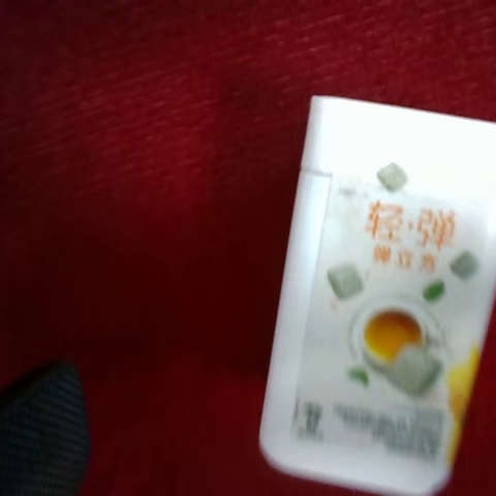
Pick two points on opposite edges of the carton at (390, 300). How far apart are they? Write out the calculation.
Real size ≈ 4.1 cm
Edges: (282, 283), (490, 316)
Size in pixels = √((490 - 282)² + (316 - 283)²) = 211 px
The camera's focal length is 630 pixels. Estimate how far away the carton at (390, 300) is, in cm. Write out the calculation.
Distance = focal length × real size / size in pixels = 630 × 4.1 / 211 = 12.2 cm
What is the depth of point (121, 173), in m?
0.16
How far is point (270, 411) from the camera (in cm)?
13.0
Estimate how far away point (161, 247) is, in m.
0.16
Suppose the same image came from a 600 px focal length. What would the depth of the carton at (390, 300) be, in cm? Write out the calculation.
Distance = focal length × real size / size in pixels = 600 × 4.1 / 211 = 11.7 cm
